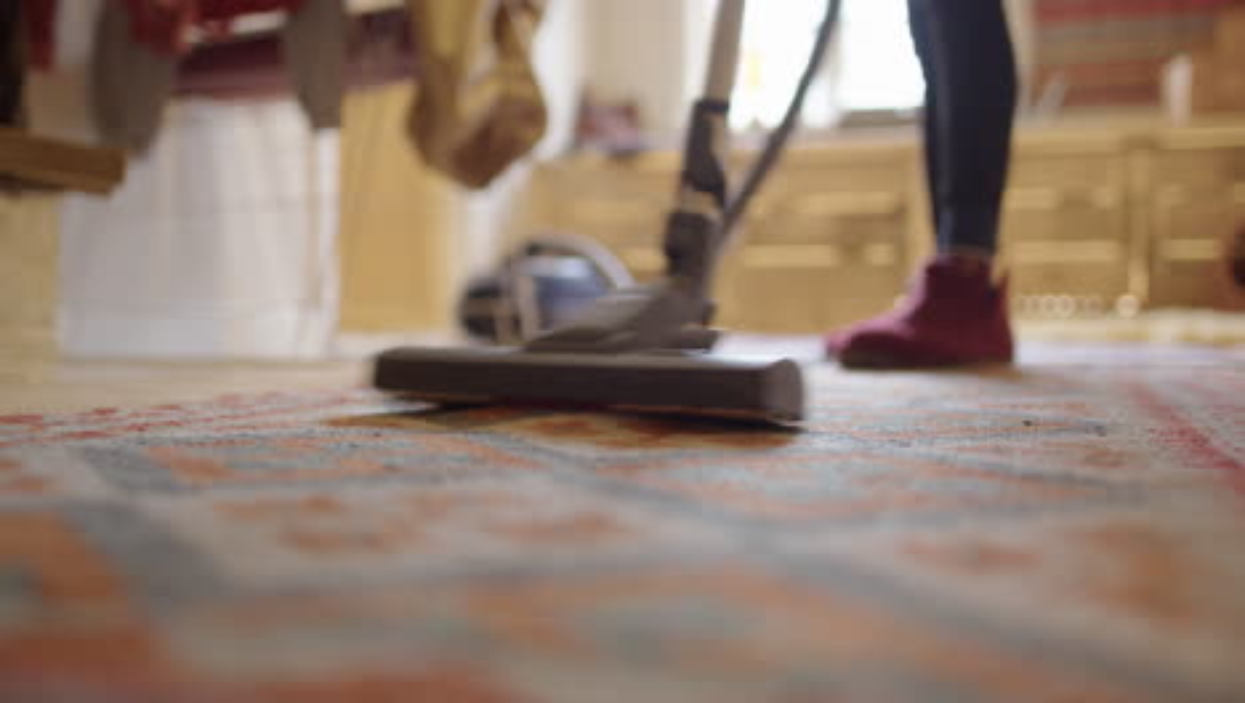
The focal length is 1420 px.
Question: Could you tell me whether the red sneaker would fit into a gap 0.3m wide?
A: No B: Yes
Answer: B

